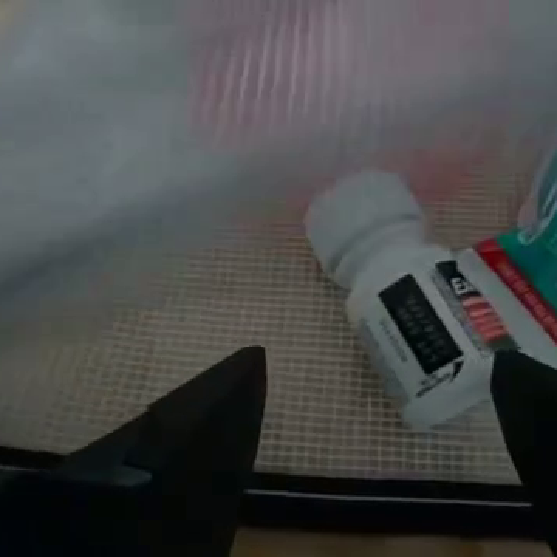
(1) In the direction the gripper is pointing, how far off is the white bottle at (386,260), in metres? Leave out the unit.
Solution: 0.050
